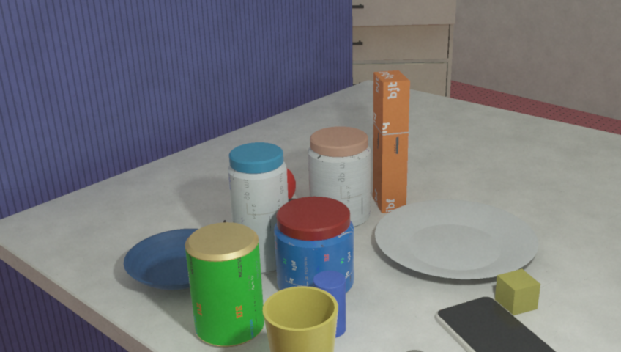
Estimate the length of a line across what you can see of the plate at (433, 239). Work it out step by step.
True span ≈ 19.8 cm
Edge pixels: (376, 239), (537, 239)
Span in the image = 537 - 376 = 161 px
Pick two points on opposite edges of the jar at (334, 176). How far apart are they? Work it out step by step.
True span ≈ 8.0 cm
Edge pixels: (309, 176), (370, 176)
Span in the image = 370 - 309 = 61 px
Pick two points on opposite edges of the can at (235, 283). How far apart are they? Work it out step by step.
True span ≈ 7.2 cm
Edge pixels: (190, 287), (261, 282)
Span in the image = √((261 - 190)² + (287 - 282)²) = 71 px
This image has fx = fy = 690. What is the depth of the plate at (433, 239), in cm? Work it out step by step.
Depth = focal length × true span / span in the image = 690 × 19.8 / 161 = 84.9 cm
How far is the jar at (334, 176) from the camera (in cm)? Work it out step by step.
Depth = focal length × true span / span in the image = 690 × 8.0 / 61 = 90.5 cm
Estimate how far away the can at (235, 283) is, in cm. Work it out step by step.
Depth = focal length × true span / span in the image = 690 × 7.2 / 71 = 70.0 cm
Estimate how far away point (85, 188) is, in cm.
107.4
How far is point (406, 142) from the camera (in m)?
0.930
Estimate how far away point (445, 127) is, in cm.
126.6
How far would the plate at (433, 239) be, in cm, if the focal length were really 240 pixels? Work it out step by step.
Depth = focal length × true span / span in the image = 240 × 19.8 / 161 = 29.5 cm
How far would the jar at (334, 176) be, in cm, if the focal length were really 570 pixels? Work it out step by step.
Depth = focal length × true span / span in the image = 570 × 8.0 / 61 = 74.8 cm
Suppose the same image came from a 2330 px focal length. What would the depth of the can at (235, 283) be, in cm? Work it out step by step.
Depth = focal length × true span / span in the image = 2330 × 7.2 / 71 = 236.3 cm
